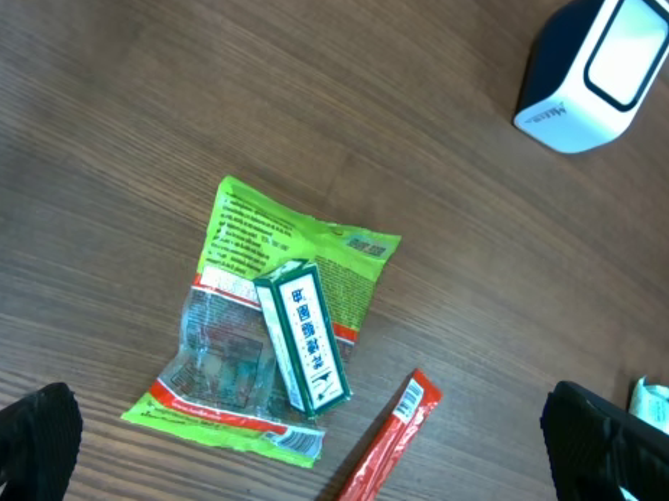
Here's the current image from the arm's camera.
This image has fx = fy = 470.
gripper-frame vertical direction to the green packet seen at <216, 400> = down
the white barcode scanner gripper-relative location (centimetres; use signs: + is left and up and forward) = -23, 6, 34
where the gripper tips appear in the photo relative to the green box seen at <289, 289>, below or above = below
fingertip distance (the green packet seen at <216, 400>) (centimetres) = 20
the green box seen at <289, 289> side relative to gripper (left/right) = left
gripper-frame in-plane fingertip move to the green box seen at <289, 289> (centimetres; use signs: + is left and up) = 1, -8
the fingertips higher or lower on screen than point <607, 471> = higher
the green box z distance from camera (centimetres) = 28
